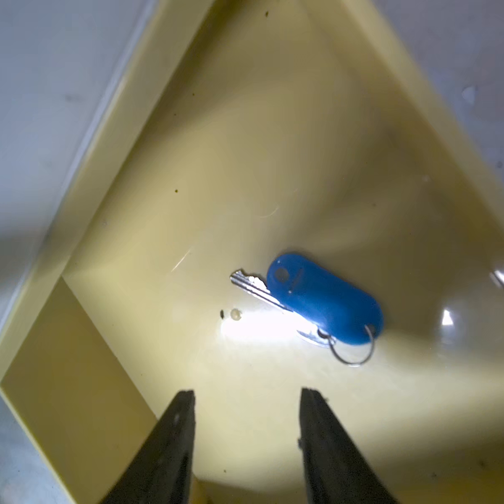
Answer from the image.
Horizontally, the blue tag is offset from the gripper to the right.
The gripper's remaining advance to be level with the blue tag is 3.3 cm.
